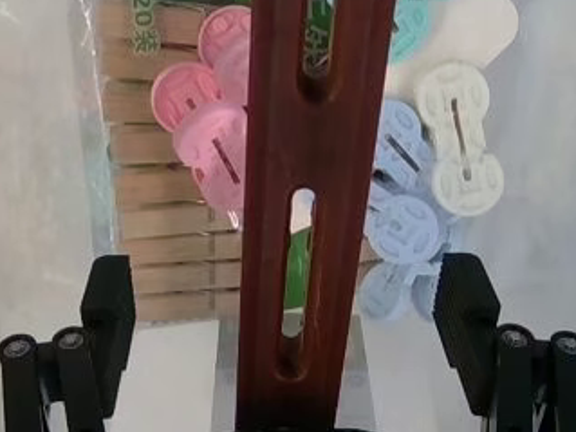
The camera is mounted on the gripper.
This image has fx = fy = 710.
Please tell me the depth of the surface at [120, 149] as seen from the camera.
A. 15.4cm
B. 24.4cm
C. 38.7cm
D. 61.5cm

B

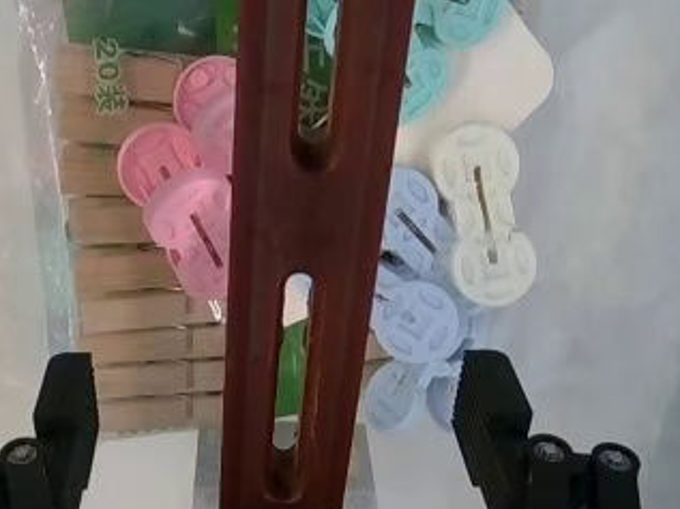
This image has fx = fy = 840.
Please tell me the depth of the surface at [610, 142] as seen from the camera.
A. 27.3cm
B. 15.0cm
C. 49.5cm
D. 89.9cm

A

